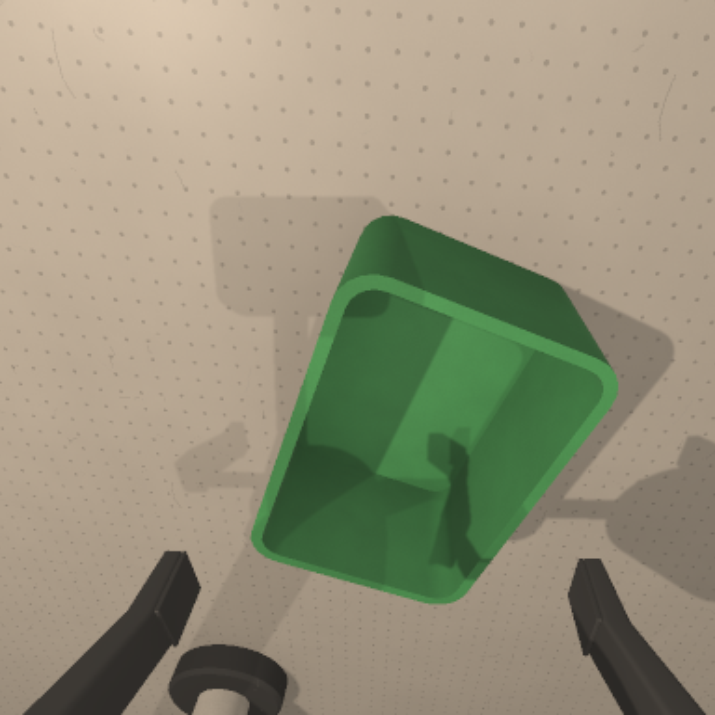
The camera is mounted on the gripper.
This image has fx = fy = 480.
If the end effector travels 6 centimeters straight along where it's pointed, does it stop short of pixel [516, 90]?
A: Yes B: No
A: Yes
What's the camera's distance to the bin at [429, 416]?
A: 16.6 centimeters B: 24.9 centimeters C: 37.3 centimeters D: 55.9 centimeters
B: 24.9 centimeters
What's the horizontal offset of the bin at [429, 416] from the tool tip in this view?
Right 1.5 centimeters
What lateral offset do the fingertips have to make up to be aligned with pixel [516, 90]?
A: left 4.4 centimeters B: right 4.4 centimeters
B: right 4.4 centimeters
Which side would I find pixel [617, 207] on relative to my fingers, left or right?
A: right B: left
A: right
Determine the left-right offset of pixel [611, 481] from the fingertips.
A: left 11.9 centimeters B: right 11.9 centimeters
B: right 11.9 centimeters
